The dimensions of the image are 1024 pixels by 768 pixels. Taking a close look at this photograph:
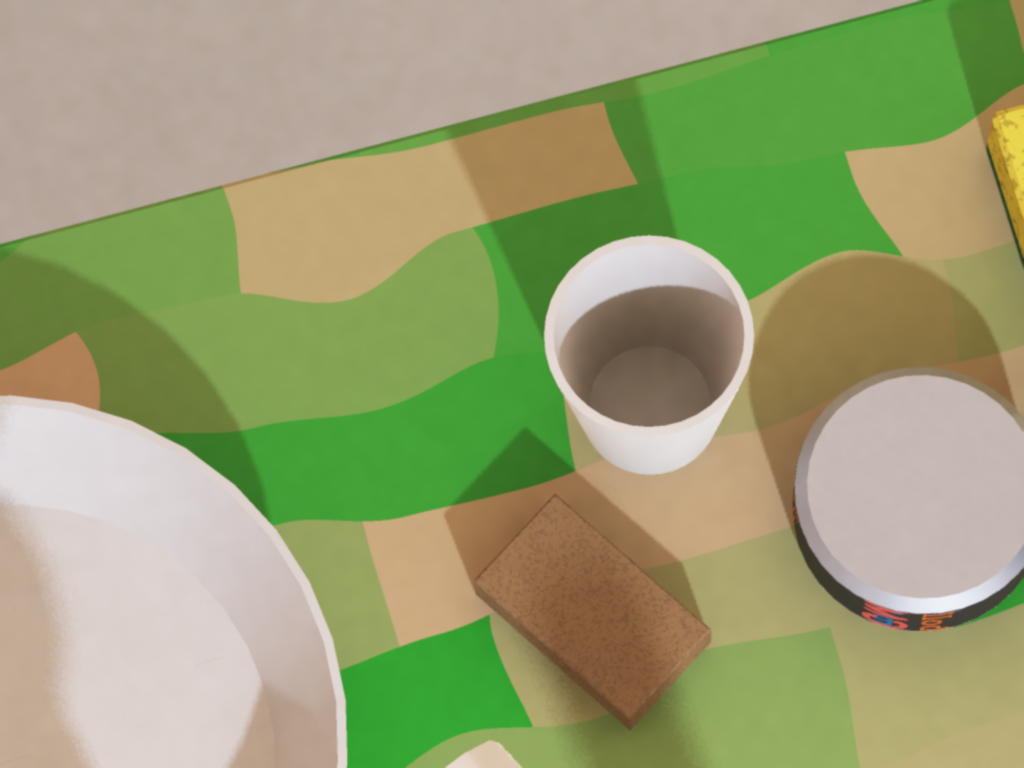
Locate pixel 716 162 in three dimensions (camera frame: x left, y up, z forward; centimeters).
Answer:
(-7.1, 7.7, 150.5)

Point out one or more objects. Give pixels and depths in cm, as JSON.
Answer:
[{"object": "cup", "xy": [649, 349], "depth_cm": 148.2}, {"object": "box", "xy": [592, 611], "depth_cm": 144.1}]

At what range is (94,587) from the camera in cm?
146.6

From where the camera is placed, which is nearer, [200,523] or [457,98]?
[200,523]

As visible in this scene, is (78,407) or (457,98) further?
(457,98)

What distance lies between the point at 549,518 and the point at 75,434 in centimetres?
16.2

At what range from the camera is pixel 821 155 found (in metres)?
1.50

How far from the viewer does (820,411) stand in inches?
58.20

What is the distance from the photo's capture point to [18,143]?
231.4 cm

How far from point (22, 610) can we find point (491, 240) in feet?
0.68

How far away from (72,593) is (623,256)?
0.734 ft

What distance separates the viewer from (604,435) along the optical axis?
1413 millimetres

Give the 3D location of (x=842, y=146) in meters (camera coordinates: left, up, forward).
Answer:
(-0.115, 0.083, 1.505)

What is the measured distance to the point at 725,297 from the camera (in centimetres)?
141.2

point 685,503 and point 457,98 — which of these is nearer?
point 685,503

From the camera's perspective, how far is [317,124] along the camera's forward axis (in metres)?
2.31

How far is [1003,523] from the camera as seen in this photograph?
1429 mm

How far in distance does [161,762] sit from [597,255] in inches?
8.93
